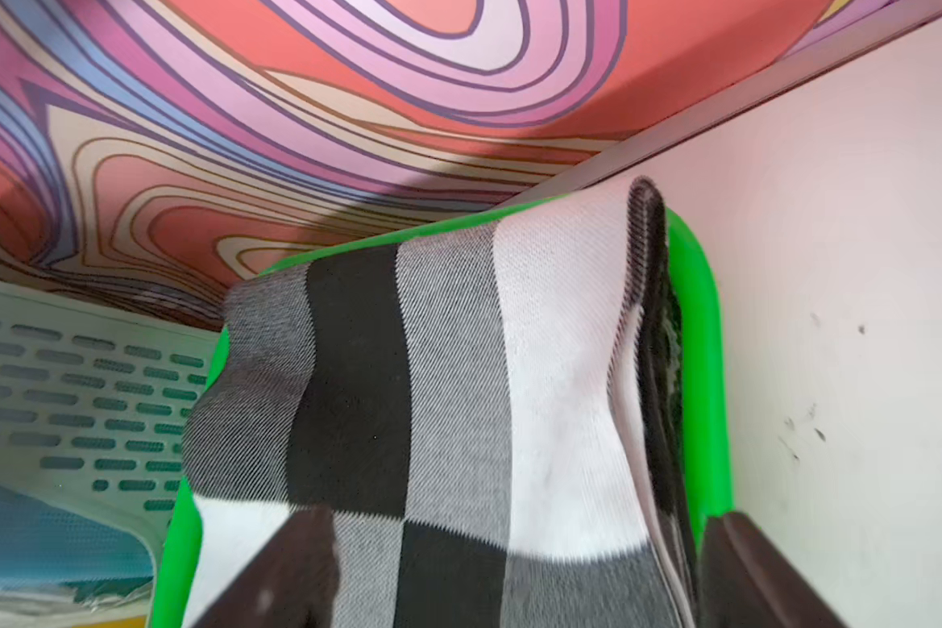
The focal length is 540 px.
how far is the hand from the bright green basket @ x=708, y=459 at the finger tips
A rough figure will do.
0.14 meters.

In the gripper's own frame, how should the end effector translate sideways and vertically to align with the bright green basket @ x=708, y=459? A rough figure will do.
Right by 0.07 meters, then down by 0.08 meters.

